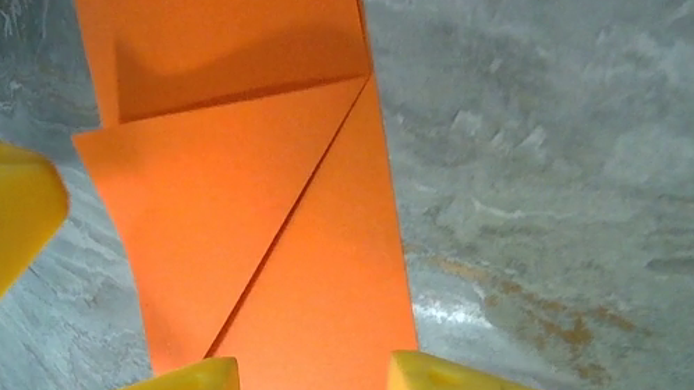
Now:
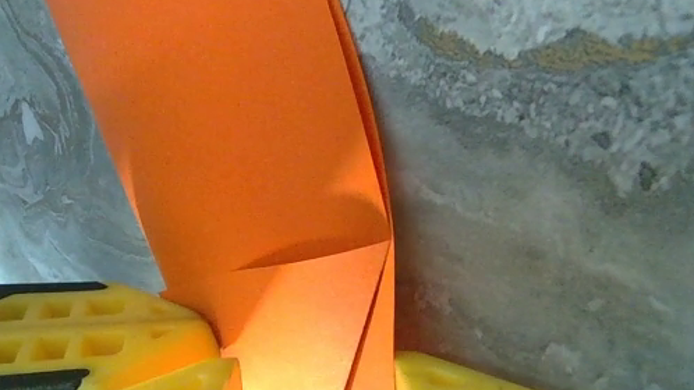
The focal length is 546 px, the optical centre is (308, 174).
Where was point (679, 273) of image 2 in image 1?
[559, 19]
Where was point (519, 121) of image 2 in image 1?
out of view
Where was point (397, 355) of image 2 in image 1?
on the gripper
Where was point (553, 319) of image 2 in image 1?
[462, 89]
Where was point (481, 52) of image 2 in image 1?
out of view
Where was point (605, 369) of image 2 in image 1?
[501, 125]
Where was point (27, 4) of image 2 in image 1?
out of view
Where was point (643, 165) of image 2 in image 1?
out of view
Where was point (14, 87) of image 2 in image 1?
out of view
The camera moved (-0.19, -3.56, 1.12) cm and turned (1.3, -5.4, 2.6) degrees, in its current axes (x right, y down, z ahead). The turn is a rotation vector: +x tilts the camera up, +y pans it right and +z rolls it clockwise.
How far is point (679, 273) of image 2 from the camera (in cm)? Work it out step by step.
Match in image 1: (559, 19)
Lens distortion: small
With the camera's turn undone = (559, 19) rotated by (-1.3, 5.4, -2.6) degrees = (615, 12)
Parallax in y = 12 - 273 = -261 px
Pixels from centre = 12 - 174 = -162 px
Depth = (focal length · move down - pixels from centre · move ahead) / parallax = (546 · (-3.56) - (-162) · 1.12) / (-261) = (-1943.76 - (-181.44)) / (-261) = -1762.32 / (-261) = 6.8 cm
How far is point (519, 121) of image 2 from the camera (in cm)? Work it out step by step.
Match in image 1: out of view, so can't triangulate
Depth by eye ≈ 7.7 cm
